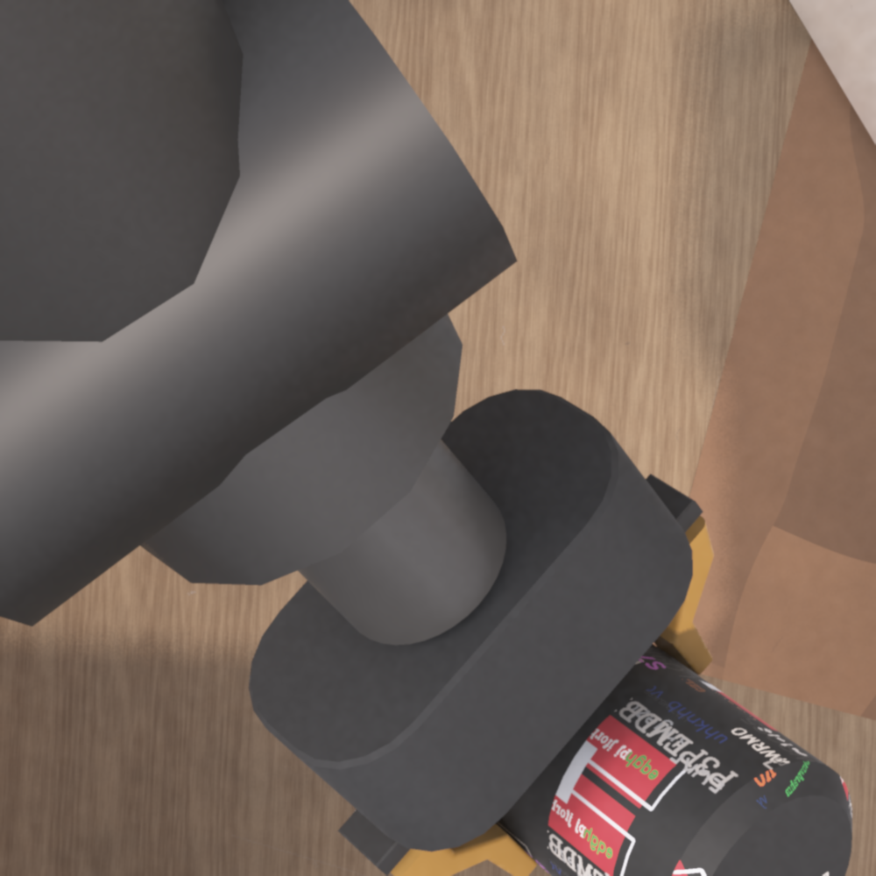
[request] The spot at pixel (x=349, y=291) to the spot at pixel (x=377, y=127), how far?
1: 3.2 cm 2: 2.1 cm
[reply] 1: 3.2 cm
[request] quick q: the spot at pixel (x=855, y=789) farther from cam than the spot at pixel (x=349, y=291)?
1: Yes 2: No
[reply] 1: Yes
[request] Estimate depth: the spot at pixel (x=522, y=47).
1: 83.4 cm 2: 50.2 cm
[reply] 1: 83.4 cm
